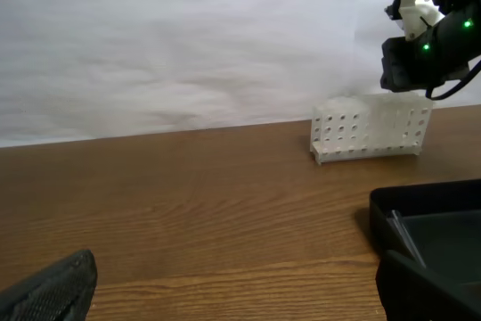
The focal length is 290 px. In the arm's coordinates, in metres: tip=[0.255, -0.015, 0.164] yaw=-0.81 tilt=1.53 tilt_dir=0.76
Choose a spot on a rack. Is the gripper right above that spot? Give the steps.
Rack: at (371, 127)
Spot straight below the gripper: below the image
Error right in the image ≈ 0.192 m
Error up in the image ≈ 0.373 m
Image right, in the arm's axes = (cos(yaw), sin(yaw)) = (cos(-0.81), sin(-0.81)) = (0.689, -0.724)
Image up, in the arm's axes = (-sin(yaw), cos(yaw)) = (0.724, 0.689)
Move = error right × image right + error up × image up = 0.192 × (0.689, -0.724) + 0.373 × (0.724, 0.689) = (0.402, 0.118) m
Goal = tip + move = (0.255, -0.015) + (0.402, 0.118) = (0.657, 0.103) m
Length of the move = √(0.402² + 0.118²) = 0.419 m
Lined up (within 0.02 m)? 0.419 ≥ 0.02, so no
